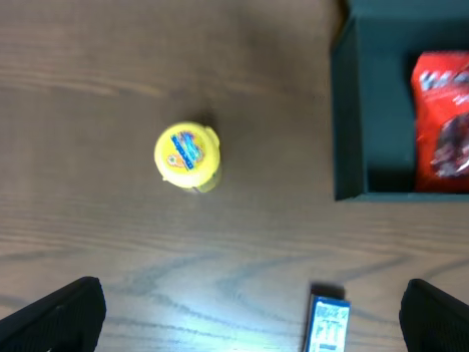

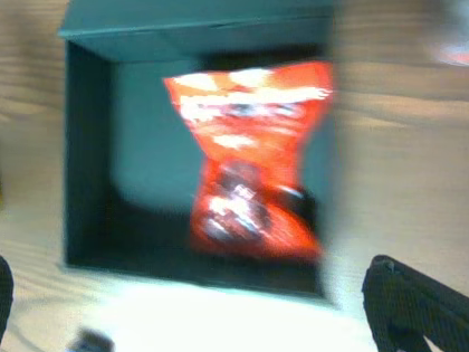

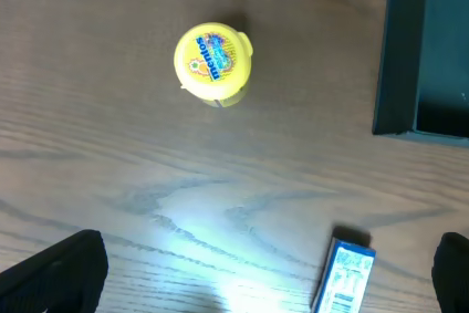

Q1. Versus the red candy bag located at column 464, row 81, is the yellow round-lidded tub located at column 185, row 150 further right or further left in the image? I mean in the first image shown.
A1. left

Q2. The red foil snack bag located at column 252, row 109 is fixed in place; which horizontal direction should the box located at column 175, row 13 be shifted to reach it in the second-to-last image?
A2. right

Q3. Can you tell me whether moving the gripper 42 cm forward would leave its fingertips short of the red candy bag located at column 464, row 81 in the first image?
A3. No.

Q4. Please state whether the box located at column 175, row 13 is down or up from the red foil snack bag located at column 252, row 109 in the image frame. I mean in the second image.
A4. up

